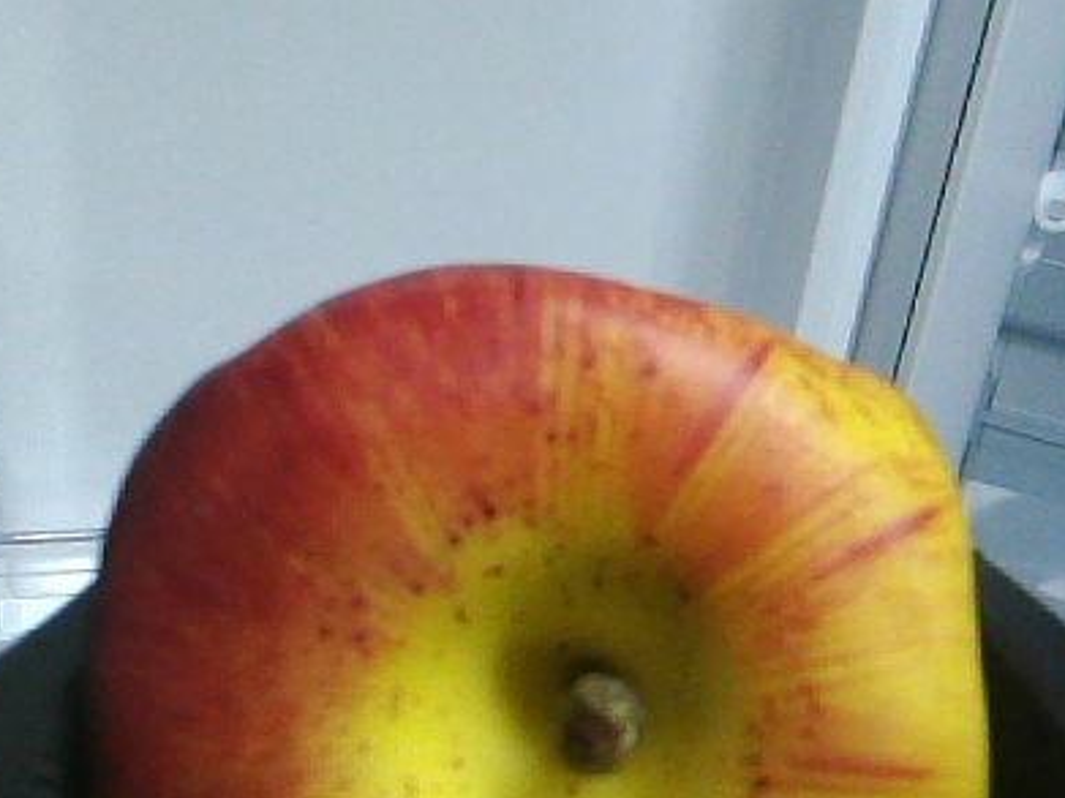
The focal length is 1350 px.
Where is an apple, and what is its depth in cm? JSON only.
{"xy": [546, 619], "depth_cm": 8.8}
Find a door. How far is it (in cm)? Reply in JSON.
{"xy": [379, 14], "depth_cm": 42.0}
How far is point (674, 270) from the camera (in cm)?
47.8
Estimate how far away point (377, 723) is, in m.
0.082
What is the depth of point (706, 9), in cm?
43.2
